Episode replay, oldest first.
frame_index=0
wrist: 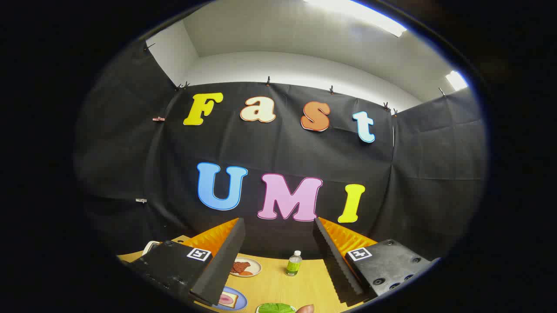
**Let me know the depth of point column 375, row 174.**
33.3 inches

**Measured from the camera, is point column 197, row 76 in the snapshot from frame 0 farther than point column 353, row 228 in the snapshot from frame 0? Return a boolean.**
true

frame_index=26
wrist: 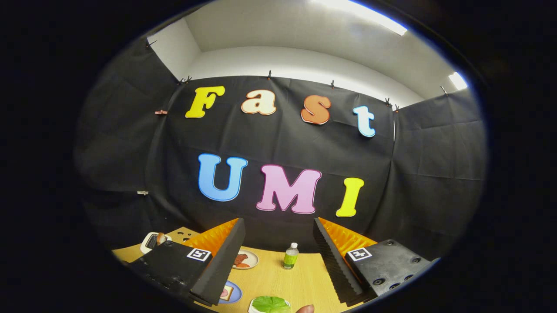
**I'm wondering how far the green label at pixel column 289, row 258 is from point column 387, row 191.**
33.2 inches

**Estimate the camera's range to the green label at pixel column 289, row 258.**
20.3 inches

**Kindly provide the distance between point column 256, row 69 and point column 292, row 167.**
45.3 inches

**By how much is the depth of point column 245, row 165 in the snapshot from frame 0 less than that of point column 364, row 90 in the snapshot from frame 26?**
10.7 inches

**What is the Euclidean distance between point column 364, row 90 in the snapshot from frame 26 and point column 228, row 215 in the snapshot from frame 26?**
67.5 inches

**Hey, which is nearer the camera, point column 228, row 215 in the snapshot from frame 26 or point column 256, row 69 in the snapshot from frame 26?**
point column 228, row 215 in the snapshot from frame 26

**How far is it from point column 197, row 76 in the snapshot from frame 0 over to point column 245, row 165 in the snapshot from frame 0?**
55.6 inches

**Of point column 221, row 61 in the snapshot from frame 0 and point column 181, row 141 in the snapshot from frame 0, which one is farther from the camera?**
point column 221, row 61 in the snapshot from frame 0

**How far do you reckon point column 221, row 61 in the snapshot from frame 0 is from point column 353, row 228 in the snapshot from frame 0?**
91.6 inches

